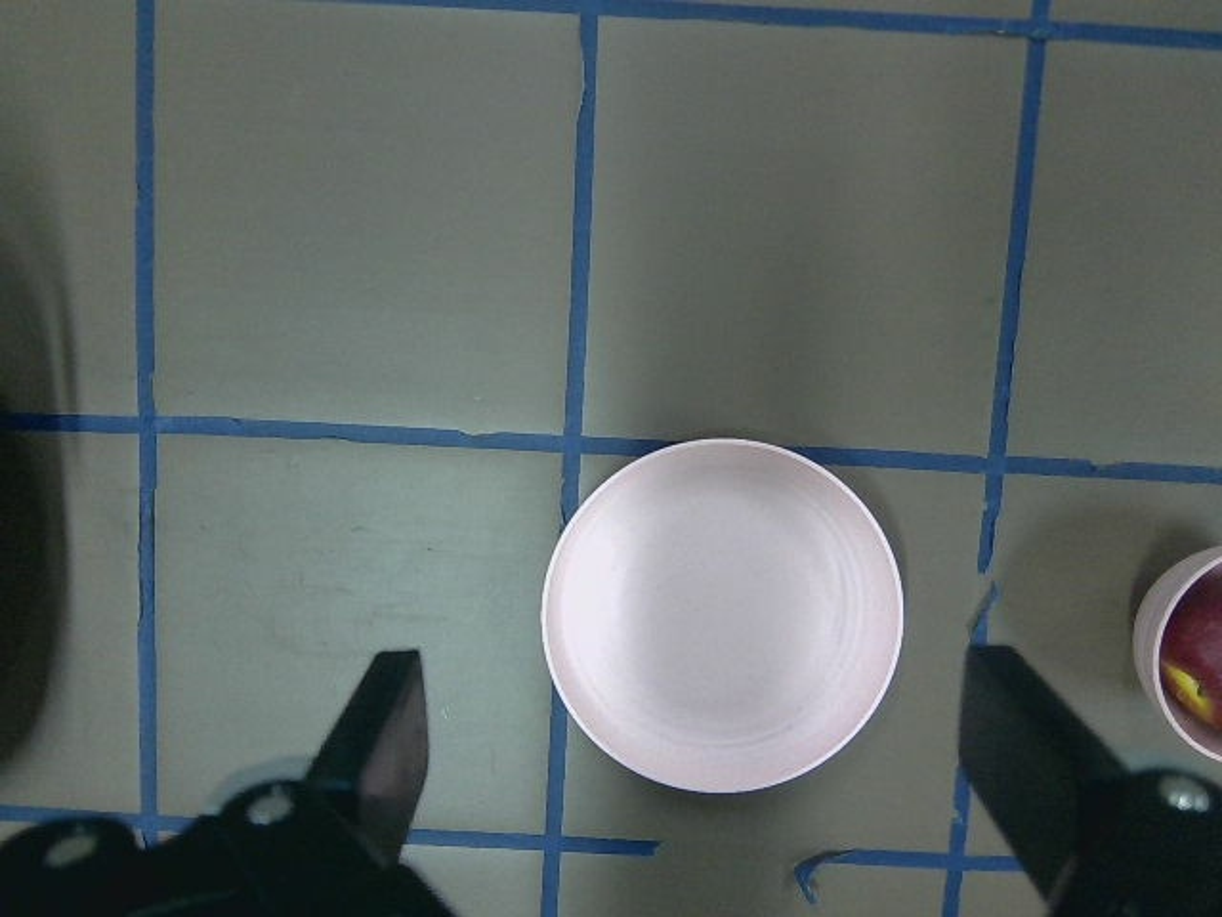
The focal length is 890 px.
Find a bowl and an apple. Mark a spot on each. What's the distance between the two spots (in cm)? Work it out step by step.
Bowl: pixel (722, 597), depth: about 50.8 cm
Apple: pixel (1190, 654), depth: about 46.9 cm
Gap across the image: about 24.4 cm
Depth gap = 50.8 - 46.9 = 3.9 cm
Straight-line distance = sqrt(gap across the image^2 + depth gap^2) = sqrt(24.4^2 + 3.9^2) = 24.7 cm
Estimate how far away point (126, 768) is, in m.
0.524
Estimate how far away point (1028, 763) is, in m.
0.120
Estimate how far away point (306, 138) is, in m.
0.486
